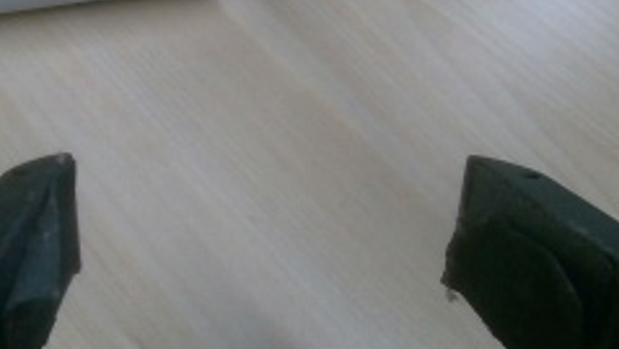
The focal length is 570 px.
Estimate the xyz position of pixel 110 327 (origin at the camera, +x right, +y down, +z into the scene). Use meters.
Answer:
(-0.053, 0.041, 0.145)

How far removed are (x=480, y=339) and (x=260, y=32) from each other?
0.12 meters

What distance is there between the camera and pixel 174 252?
0.16 metres

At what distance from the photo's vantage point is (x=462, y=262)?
0.10 m

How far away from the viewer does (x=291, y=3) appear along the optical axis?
213 mm

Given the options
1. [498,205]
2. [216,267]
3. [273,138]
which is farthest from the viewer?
[273,138]

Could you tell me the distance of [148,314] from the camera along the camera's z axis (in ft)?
0.49

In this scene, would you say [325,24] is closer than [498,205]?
No

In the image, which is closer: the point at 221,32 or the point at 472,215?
the point at 472,215

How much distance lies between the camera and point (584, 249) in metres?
0.08

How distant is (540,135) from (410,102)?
4.8 cm

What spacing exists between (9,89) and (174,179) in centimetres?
6.2

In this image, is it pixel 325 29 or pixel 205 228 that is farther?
pixel 325 29

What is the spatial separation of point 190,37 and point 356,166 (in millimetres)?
73

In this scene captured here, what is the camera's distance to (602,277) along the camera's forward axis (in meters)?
0.08

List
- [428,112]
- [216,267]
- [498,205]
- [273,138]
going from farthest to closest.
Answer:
[428,112], [273,138], [216,267], [498,205]

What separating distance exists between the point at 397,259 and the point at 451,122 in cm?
5.7

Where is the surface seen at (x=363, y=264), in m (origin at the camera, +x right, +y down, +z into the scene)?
(0.015, 0.027, 0.174)

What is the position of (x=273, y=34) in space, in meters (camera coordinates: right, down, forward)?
(-0.014, -0.051, 0.204)

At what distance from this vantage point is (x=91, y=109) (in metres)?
0.17

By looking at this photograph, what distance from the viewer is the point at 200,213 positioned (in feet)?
0.55

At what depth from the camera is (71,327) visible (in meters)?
0.14

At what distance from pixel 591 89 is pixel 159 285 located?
17.7cm
